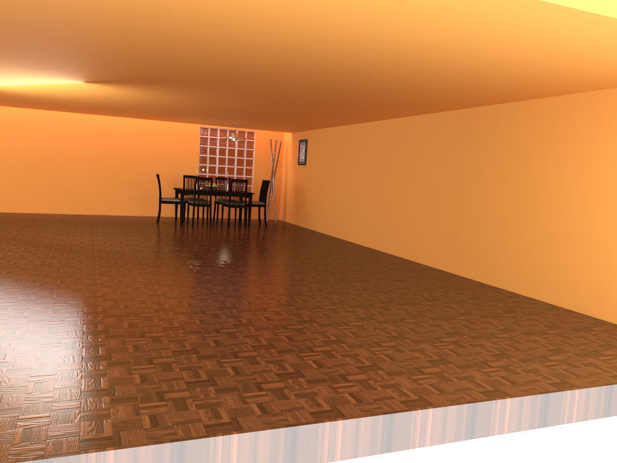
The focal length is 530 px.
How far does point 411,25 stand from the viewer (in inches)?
105

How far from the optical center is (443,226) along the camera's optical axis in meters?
5.80

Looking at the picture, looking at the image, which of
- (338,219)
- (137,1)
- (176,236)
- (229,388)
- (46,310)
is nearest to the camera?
(229,388)

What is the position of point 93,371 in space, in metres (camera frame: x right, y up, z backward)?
(-0.97, -0.63, -2.42)

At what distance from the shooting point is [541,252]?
4539mm

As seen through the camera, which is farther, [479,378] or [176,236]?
[176,236]

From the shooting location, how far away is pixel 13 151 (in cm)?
890

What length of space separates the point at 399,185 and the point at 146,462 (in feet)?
17.4

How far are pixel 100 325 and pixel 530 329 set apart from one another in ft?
9.03

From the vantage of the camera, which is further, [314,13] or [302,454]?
[314,13]

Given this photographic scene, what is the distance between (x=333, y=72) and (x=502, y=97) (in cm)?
164

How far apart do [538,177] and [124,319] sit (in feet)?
11.5

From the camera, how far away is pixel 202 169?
33.2ft

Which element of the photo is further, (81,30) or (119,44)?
(119,44)

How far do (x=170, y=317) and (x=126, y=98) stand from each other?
3.95 metres

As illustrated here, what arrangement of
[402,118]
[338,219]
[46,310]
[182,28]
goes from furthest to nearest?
1. [338,219]
2. [402,118]
3. [46,310]
4. [182,28]

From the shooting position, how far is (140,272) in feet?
15.4

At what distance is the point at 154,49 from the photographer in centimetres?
360

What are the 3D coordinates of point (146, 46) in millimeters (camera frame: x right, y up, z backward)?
(-1065, 1215, -3504)

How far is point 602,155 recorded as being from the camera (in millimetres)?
4016

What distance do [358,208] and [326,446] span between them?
226 inches

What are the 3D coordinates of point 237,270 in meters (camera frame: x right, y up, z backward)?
(-0.67, -0.37, -5.07)

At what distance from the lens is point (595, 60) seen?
315 cm
